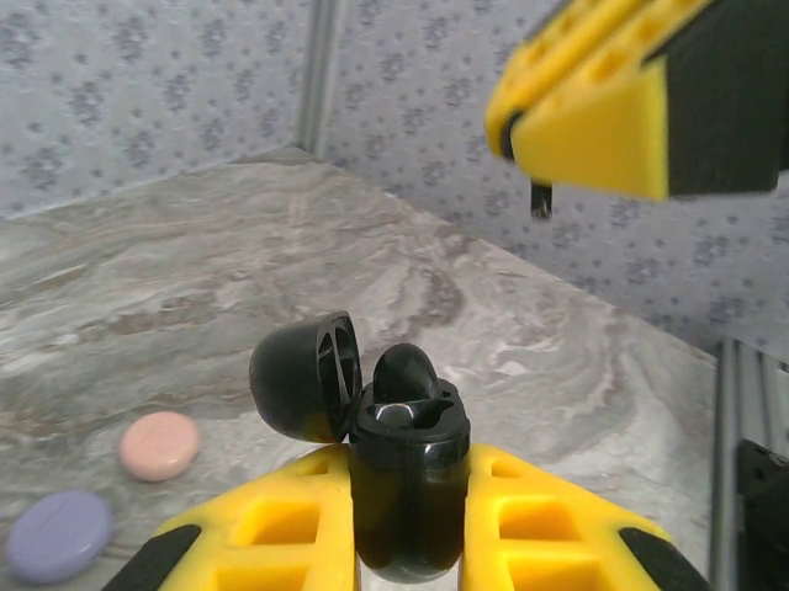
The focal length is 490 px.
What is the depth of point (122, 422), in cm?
34.7
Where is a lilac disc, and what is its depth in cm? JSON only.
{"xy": [56, 538], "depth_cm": 26.4}
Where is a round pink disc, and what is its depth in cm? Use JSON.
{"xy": [160, 446], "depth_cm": 31.9}
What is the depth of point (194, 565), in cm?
5.5
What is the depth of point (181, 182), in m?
0.639
